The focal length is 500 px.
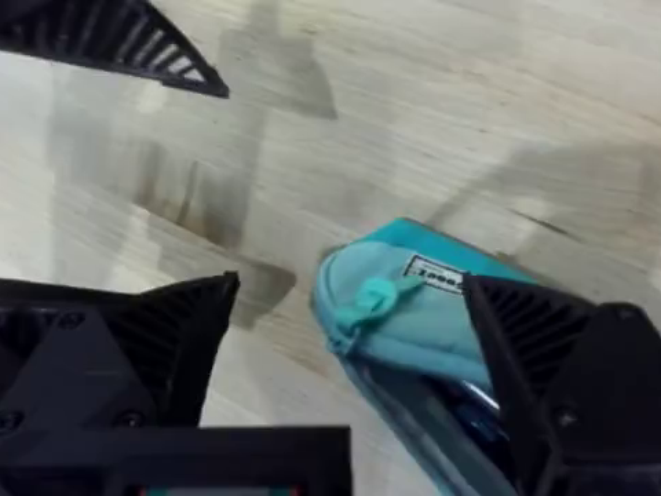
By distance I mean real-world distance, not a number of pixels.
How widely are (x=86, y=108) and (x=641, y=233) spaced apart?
364 millimetres

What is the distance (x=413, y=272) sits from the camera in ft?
0.799

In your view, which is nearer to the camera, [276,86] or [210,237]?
[276,86]

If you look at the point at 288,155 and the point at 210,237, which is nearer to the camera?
the point at 288,155

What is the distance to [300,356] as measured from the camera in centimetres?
31.5

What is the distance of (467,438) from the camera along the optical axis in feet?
0.677

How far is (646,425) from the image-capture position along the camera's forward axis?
0.341ft

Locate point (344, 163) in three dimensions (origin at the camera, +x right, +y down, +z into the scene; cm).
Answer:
(0.9, -5.0, 29.7)

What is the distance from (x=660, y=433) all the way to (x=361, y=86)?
0.237m

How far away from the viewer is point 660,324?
0.242 m

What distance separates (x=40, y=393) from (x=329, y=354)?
203 mm

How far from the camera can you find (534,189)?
0.260m

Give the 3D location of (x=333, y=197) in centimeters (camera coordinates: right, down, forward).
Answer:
(0.2, -3.0, 30.1)

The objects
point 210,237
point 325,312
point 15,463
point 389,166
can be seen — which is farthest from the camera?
point 210,237

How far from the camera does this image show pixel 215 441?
0.334 feet

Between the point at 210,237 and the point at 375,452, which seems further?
the point at 210,237

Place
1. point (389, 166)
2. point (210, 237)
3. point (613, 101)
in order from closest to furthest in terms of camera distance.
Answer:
point (613, 101) → point (389, 166) → point (210, 237)

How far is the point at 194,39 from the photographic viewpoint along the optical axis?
33.1 cm

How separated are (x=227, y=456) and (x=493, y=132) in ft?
0.731

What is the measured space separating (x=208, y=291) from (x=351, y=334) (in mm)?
59

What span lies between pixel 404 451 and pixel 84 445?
22.6 centimetres

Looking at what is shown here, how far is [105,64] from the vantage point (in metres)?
0.188

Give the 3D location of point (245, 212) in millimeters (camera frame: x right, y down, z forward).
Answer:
(-54, -23, 324)
